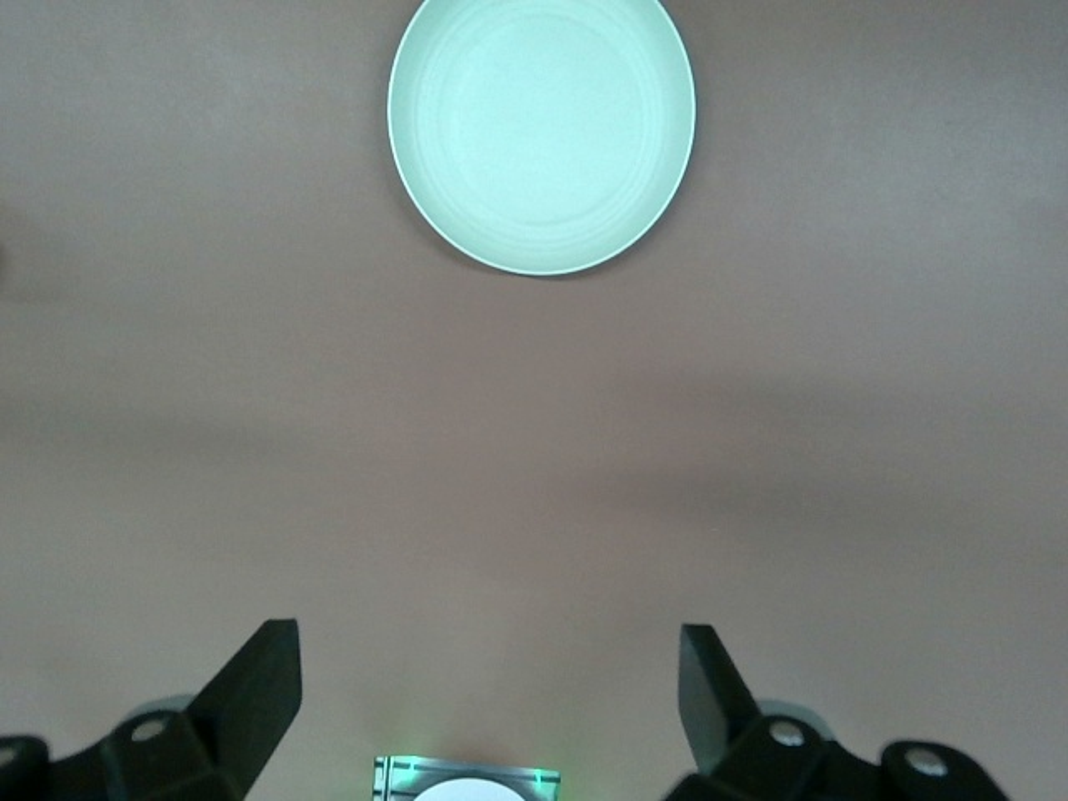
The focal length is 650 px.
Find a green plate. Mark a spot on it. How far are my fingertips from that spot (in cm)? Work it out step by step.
Where the fingertips would meet: pixel (495, 638), depth ≈ 16.4 cm
Green plate: pixel (543, 132), depth ≈ 49.3 cm
Ahead = object depth - fingertip depth = 49.3 - 16.4 = 32.9 cm
Right of the fingertips ≈ 1.5 cm
Down from the fingertips ≈ -26.7 cm
Distance = sqrt(ahead^2 + right^2 + down^2) = sqrt(32.9^2 + 1.5^2 + (-26.7)^2) = 42.4 cm
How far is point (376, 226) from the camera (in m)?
0.514
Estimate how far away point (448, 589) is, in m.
0.610
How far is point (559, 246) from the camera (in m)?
0.512
